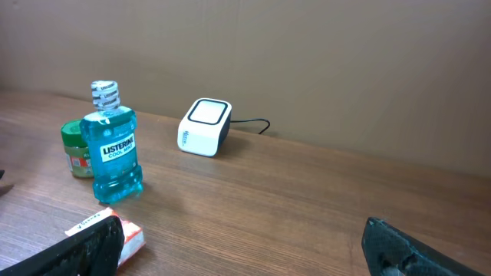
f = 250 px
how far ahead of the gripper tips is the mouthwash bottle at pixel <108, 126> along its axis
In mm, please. Around 228 millimetres
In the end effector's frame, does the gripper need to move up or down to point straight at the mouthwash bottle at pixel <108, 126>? Down
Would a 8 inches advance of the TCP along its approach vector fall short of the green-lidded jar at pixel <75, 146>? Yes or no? Yes
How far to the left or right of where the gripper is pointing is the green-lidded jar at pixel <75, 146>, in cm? Left 26.3 centimetres
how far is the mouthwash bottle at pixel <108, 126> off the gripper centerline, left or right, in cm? Left 17.8 centimetres
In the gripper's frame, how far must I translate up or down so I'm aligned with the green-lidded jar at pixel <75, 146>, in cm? Down 10.1 centimetres
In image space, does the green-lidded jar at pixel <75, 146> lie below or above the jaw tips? Above
